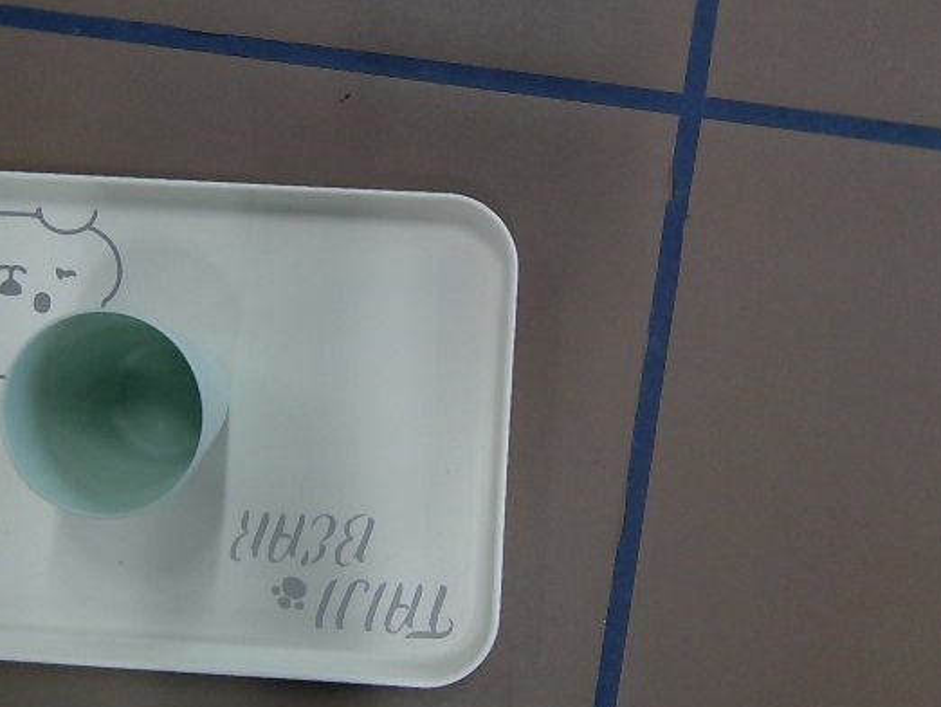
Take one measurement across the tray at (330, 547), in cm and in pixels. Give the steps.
Physical size ≈ 22.2 cm
Edge pixels: (158, 667), (183, 182)
Apparent size = √((183 − 158)² + (667 − 182)²) = 486 px
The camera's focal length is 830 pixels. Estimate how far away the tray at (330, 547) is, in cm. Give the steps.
Distance = focal length × physical size / apparent size = 830 × 22.2 / 486 = 37.9 cm
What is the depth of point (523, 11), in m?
0.39
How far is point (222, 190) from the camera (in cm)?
38.2
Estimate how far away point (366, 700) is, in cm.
38.5
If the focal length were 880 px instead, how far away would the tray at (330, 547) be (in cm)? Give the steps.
Distance = focal length × physical size / apparent size = 880 × 22.2 / 486 = 40.2 cm
